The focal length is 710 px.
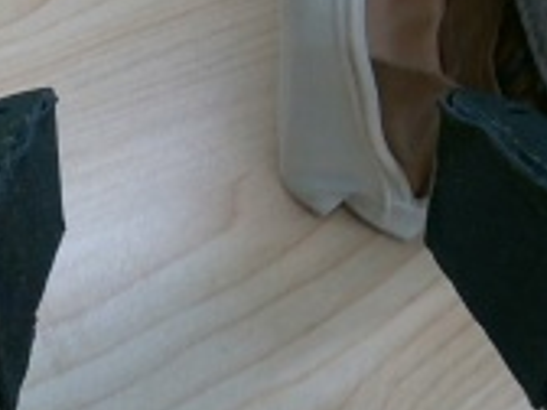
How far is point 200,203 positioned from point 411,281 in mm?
60

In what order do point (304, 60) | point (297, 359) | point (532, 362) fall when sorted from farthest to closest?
point (297, 359) > point (304, 60) > point (532, 362)

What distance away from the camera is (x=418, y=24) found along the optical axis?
242 millimetres

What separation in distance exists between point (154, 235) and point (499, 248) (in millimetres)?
109

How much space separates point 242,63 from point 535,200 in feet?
0.489

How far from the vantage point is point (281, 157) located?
18.8 cm

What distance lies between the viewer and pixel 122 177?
19.3 cm

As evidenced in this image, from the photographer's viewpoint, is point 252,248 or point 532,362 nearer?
point 532,362

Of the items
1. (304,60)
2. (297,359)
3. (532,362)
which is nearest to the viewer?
(532,362)

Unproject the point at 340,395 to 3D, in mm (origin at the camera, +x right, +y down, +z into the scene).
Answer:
(15, 45, 173)

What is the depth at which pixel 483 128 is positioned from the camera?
0.097m

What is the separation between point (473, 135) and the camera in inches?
3.85

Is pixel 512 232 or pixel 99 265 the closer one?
pixel 512 232

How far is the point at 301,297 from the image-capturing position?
0.604 ft

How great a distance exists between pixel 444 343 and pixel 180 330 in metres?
0.067

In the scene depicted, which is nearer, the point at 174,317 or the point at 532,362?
the point at 532,362

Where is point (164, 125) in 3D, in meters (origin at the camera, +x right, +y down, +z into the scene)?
(-0.032, -0.024, 0.204)

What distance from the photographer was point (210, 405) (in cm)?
16.6

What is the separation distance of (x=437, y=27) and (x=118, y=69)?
108 mm

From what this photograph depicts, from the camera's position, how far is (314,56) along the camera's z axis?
0.503ft

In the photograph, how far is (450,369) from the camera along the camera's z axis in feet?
0.597

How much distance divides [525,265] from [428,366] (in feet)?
0.323

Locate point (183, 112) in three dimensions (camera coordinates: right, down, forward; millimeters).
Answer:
(-27, -28, 208)
